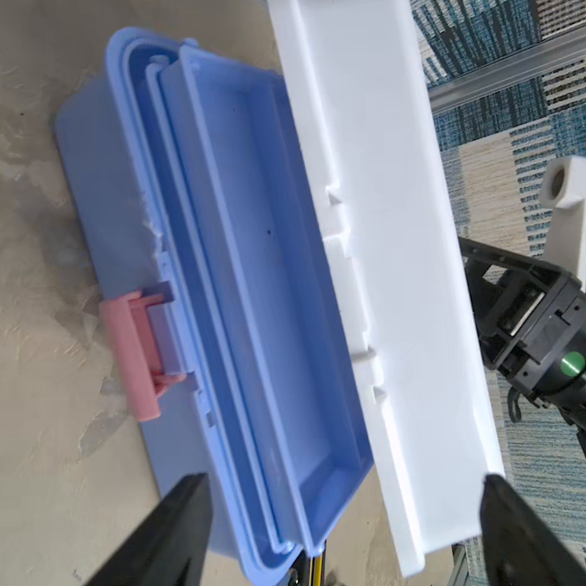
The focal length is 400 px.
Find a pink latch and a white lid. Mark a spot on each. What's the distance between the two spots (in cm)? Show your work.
Pink latch: pixel (144, 378), depth ~ 16.9 cm
White lid: pixel (343, 20), depth ~ 15.6 cm
Gap across the image ~ 15.8 cm
Depth gap = 16.9 - 15.6 = 1.3 cm
Distance = sqrt(gap across the image**2 + depth gap**2) = sqrt(15.8**2 + 1.3**2) = 15.9 cm
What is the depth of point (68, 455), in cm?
19.8
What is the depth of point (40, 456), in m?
0.187
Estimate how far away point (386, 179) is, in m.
0.158
